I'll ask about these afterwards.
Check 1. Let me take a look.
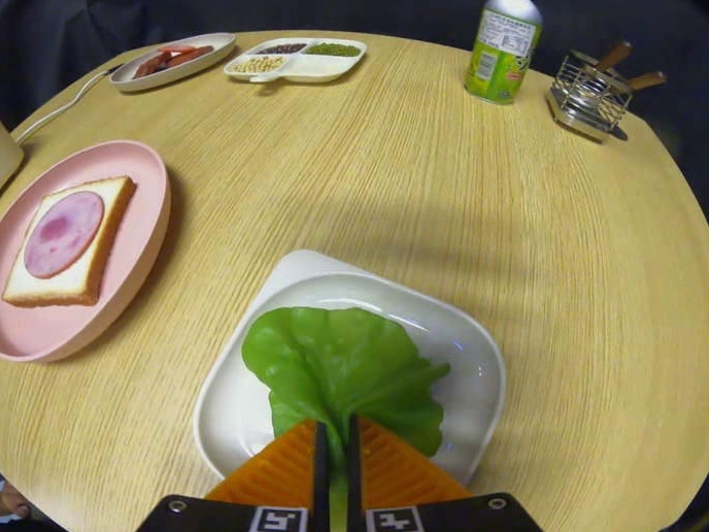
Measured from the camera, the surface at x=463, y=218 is 21.9 centimeters away.
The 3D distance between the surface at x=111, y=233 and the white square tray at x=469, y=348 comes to 24.3 centimeters.
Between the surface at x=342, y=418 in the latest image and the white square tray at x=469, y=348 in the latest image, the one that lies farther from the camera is the white square tray at x=469, y=348 in the latest image.
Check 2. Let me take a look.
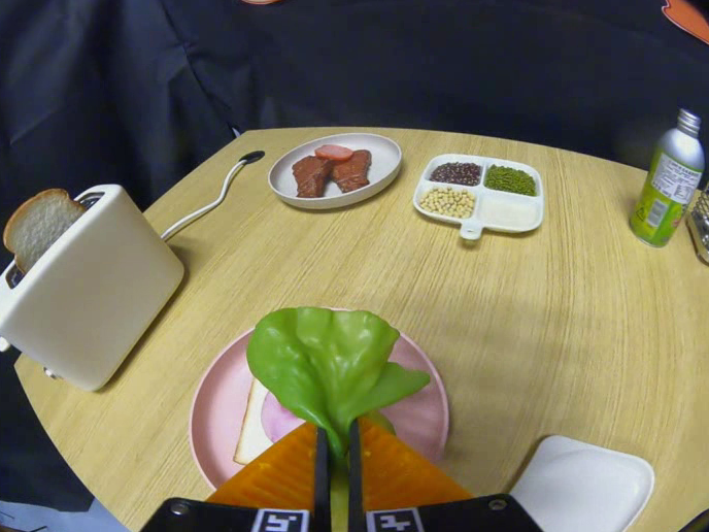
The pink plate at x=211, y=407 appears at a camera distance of 23.9 centimeters.
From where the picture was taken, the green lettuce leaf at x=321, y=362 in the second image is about 14.7 centimeters away.
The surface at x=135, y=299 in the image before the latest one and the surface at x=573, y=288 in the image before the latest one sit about 28.8 centimeters from each other.
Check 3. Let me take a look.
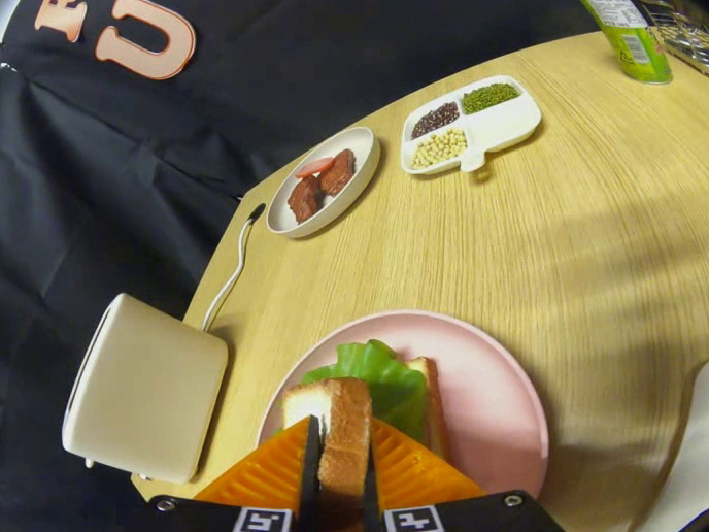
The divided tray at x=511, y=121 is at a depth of 25.3 centimeters.
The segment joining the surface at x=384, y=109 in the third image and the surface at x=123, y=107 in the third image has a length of 80.5 centimeters.
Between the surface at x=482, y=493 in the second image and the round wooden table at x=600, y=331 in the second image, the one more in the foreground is the surface at x=482, y=493 in the second image.
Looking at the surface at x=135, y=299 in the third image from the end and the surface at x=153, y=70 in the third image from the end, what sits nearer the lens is the surface at x=135, y=299 in the third image from the end.
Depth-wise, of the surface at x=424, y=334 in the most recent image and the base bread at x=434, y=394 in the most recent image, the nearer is the base bread at x=434, y=394 in the most recent image.
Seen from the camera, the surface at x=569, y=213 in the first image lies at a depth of 22.7 centimeters.
